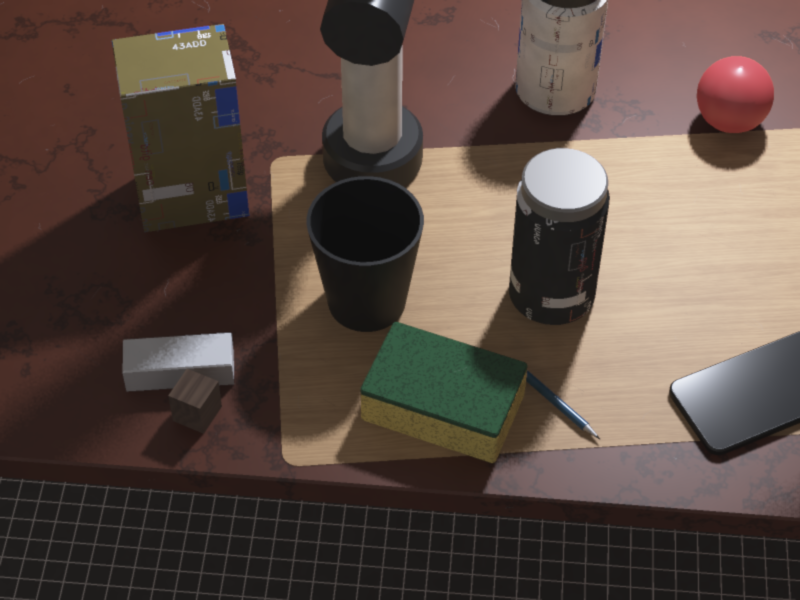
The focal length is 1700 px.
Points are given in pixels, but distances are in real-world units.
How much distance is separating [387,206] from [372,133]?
0.10 meters

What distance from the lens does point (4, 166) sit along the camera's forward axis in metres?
1.48

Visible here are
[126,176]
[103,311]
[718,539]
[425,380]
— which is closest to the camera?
[425,380]

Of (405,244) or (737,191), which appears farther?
(737,191)

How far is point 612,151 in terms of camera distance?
4.903 feet

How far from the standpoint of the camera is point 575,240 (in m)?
1.29

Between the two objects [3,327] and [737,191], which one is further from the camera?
[737,191]

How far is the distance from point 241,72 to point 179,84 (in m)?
0.24

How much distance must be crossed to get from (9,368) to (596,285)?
1.547 feet

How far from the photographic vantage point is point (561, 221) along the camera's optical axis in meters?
1.27

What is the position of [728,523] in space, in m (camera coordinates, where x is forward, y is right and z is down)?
(1.277, 0.246, 0.168)

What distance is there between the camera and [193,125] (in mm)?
1349

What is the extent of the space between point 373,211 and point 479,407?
0.625 feet

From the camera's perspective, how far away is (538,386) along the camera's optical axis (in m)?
1.33

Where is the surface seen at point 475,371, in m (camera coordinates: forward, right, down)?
(1.297, 0.057, 0.054)

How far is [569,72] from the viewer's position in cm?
147.3

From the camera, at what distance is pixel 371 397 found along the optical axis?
1.29m

